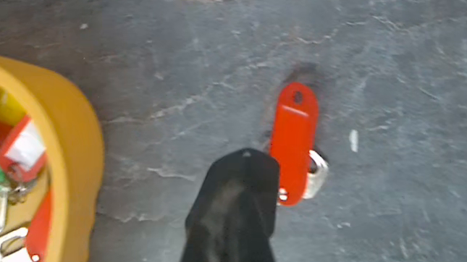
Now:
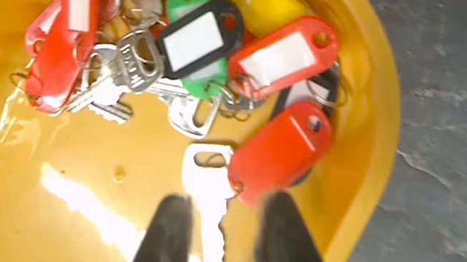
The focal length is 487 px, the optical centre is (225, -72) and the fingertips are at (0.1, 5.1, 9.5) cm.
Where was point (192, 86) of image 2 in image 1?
out of view
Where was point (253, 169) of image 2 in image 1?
[39, 238]
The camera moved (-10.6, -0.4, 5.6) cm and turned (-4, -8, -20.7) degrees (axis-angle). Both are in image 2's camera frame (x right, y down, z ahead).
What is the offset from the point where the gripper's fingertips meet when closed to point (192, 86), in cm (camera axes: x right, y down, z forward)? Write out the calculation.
In image 1: out of view, so can't triangulate
Estimated depth ≈ 21.0 cm
Right of the camera ≈ -1.4 cm
Down from the camera ≈ 6.4 cm
From the fingertips = (right, down, depth) - fingertips = (-1.4, 6.4, 21.0) - (0.1, 5.1, 9.5) = (-1.5, 1.3, 11.5) cm
Between the fingers? no
